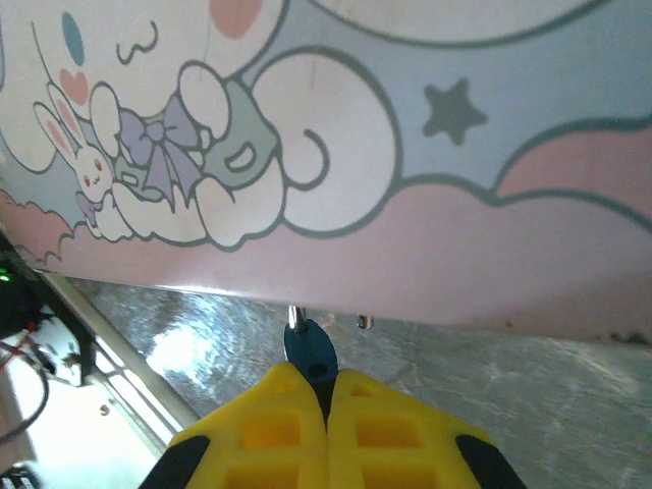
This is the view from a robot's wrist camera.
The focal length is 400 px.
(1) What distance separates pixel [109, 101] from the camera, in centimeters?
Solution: About 6.8 centimeters
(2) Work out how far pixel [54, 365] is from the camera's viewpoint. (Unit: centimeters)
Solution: About 35.7 centimeters
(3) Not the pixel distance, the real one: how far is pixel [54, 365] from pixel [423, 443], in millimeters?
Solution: About 403 millimeters
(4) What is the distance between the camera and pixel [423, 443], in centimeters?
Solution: About 6.3 centimeters
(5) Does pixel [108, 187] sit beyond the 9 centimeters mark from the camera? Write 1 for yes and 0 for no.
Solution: 0
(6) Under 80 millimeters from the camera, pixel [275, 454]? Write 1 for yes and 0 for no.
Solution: 1
